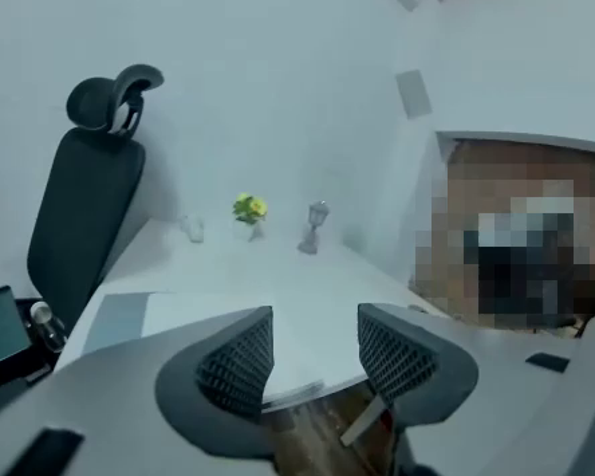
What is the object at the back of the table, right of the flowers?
It is a small lantern-shaped ornament that looks like a street lamp.

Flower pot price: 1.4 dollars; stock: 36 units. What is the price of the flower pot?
The flower pot costs 1.4 dollars.

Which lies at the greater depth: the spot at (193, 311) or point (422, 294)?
Point (422, 294).

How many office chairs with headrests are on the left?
There is one office chair with a headrest on the left.

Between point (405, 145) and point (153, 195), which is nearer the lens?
Point (153, 195).

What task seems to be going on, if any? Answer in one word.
Unclear

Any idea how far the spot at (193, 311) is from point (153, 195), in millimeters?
459 mm.

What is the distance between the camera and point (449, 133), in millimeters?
706 mm.

